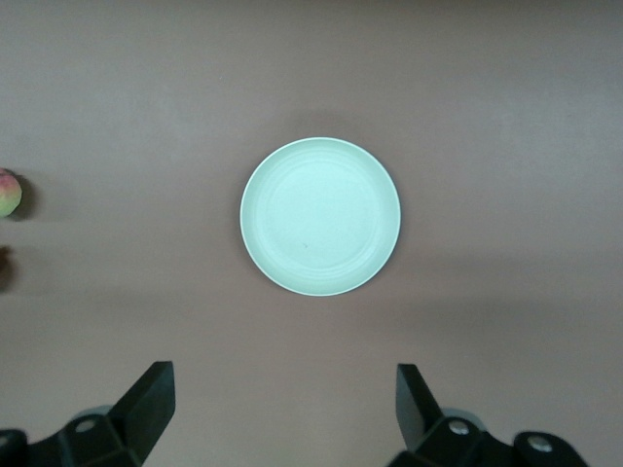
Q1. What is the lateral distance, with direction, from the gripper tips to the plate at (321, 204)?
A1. It comes to 0.026 m to the right.

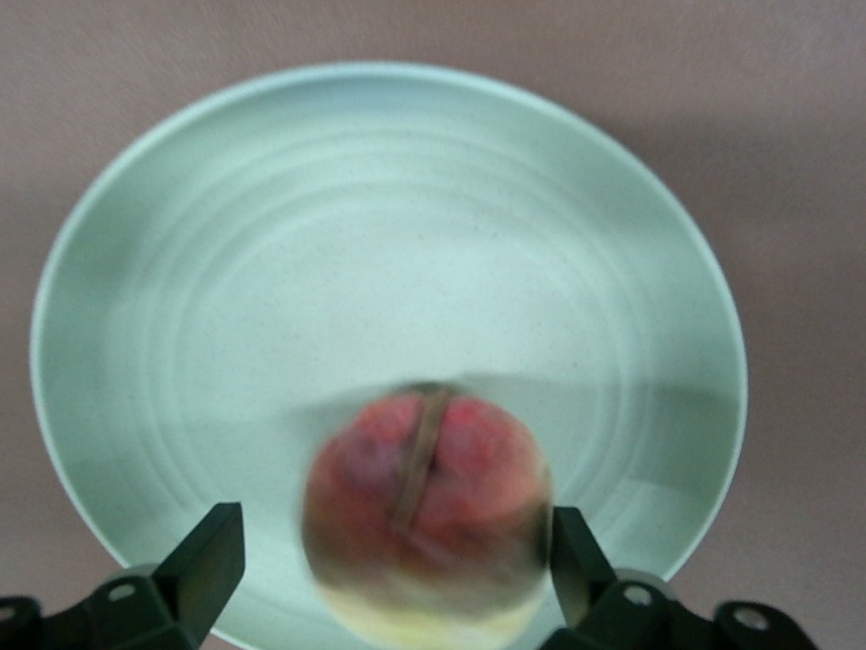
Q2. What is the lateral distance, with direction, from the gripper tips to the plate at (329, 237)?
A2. It comes to 0.024 m to the left.

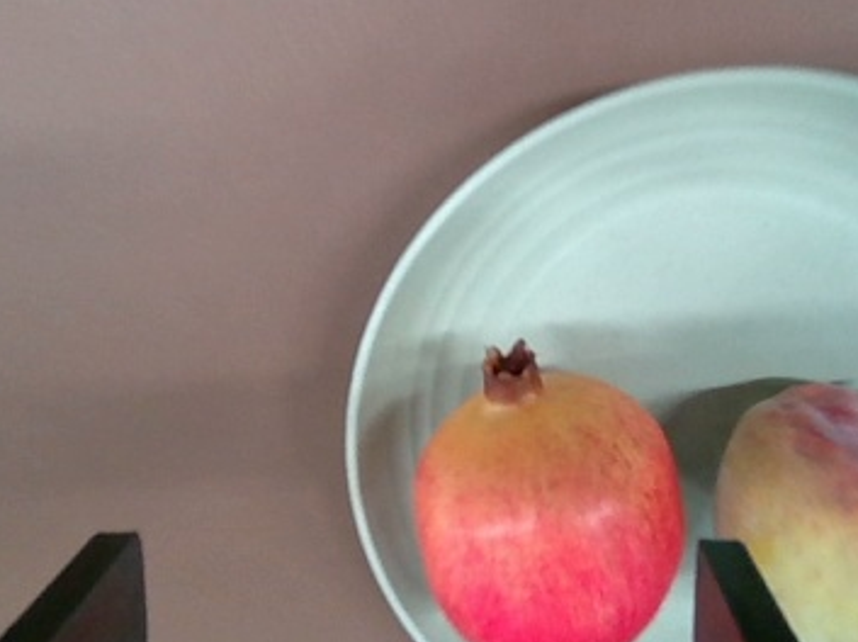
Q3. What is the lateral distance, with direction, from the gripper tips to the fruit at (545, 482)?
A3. It comes to 0.025 m to the right.

